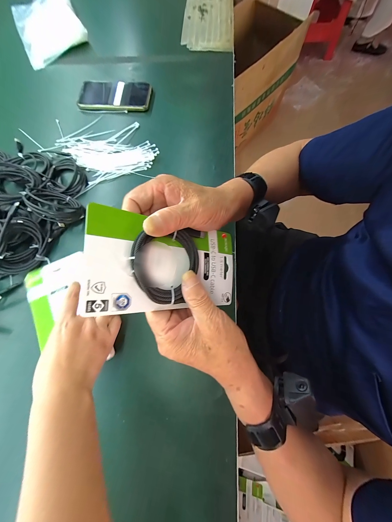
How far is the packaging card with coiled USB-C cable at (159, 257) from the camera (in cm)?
21.0
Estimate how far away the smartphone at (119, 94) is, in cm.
44.0
